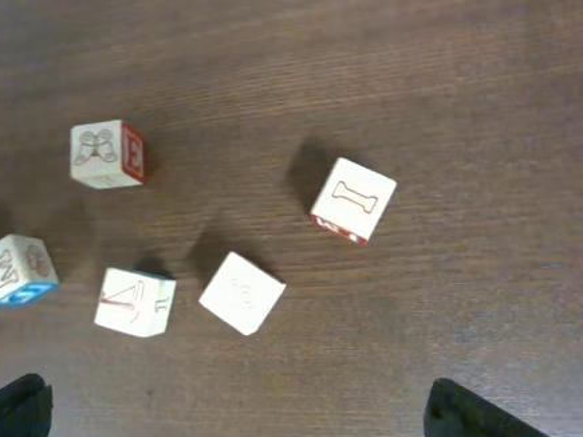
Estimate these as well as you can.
- After a left-right mirror of this image, would the blue-marked block at pixel (x=32, y=290) sit in the right or left half?
Options: right | left
- right
- To centre the sketch cube at pixel (x=107, y=145) in the shot, which way should the camera pan, left or right?
Options: right | left
- left
- On a round trip from its current spot to the blue-marked block at pixel (x=32, y=290) and back, does the gripper's outbound leg head left in the camera view?
Options: yes | no
- yes
- If a spotlight crossed the photo starting at the right edge, would it light the sketch cube at pixel (x=107, y=145) after or before lighting the centre?
Options: after | before
- after
